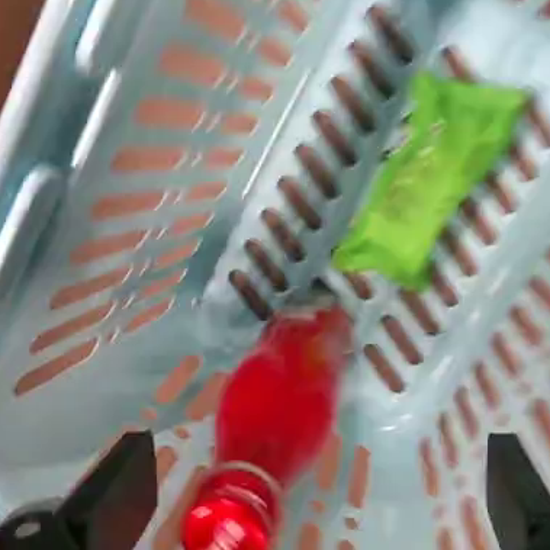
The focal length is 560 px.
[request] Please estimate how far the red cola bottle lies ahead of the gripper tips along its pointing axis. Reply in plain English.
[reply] Approximately 0.056 metres.
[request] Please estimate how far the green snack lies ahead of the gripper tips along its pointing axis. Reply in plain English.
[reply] Approximately 0.145 metres.
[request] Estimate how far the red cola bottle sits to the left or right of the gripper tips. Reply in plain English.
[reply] 0.025 metres to the left to line up with the red cola bottle.
